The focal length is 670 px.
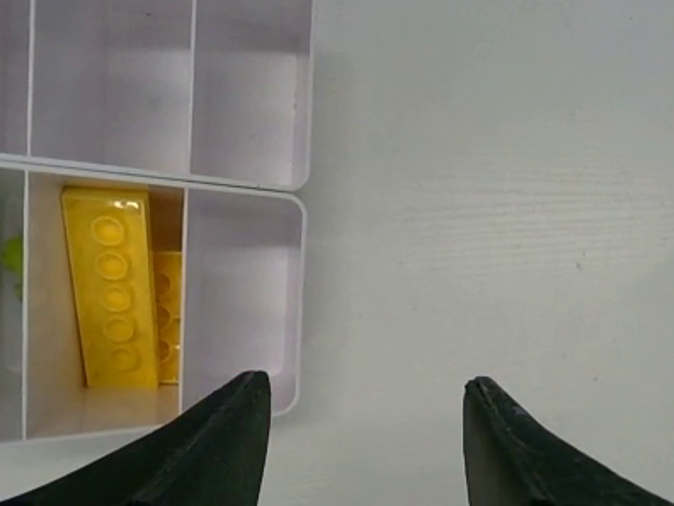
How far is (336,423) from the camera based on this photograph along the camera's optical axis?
0.358 m

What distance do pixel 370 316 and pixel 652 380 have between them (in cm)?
17.8

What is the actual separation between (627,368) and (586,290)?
0.055m

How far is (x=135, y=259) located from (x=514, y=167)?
210 mm

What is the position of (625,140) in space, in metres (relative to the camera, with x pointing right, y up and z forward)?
(0.168, 0.066, 0.382)

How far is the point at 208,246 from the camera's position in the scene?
34.6 centimetres

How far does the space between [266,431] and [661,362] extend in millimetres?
317

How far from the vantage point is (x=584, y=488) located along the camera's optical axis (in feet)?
0.261

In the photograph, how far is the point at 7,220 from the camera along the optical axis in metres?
0.330

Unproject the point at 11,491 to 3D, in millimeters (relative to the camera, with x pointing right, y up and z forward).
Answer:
(-164, -120, 336)

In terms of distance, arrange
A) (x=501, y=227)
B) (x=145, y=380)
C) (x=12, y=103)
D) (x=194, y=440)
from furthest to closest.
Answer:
(x=501, y=227), (x=12, y=103), (x=145, y=380), (x=194, y=440)

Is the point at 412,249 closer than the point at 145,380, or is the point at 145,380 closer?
the point at 145,380

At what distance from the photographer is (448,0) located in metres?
0.370

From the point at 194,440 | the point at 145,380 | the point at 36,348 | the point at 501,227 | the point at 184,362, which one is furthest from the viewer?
the point at 501,227

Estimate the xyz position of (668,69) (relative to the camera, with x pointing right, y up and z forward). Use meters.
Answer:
(0.195, 0.108, 0.387)

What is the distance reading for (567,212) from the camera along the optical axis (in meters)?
0.377

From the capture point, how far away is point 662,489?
0.382m

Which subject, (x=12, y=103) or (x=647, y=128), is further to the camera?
(x=647, y=128)

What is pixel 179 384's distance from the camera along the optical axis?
25.7cm

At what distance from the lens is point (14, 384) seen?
29.6 cm

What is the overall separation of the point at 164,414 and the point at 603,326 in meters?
0.253

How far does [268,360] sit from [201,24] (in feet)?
0.555
